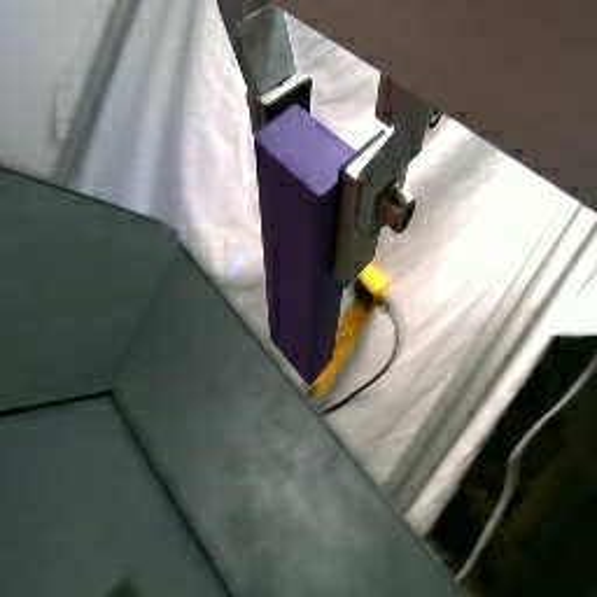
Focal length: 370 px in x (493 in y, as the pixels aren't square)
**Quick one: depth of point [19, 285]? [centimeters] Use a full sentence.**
The z-distance from the camera to point [19, 285] is 42.3 centimeters.

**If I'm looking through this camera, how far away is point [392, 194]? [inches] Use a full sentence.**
The range from the camera to point [392, 194] is 4.2 inches.

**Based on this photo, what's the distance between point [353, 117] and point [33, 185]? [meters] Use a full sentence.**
Measured point to point, point [353, 117] and point [33, 185] are 0.532 meters apart.

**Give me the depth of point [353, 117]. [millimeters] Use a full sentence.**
The range from the camera to point [353, 117] is 705 millimeters.

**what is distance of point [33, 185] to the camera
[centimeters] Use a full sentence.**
Point [33, 185] has a depth from the camera of 44.4 centimeters.

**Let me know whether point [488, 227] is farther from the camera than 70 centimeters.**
No

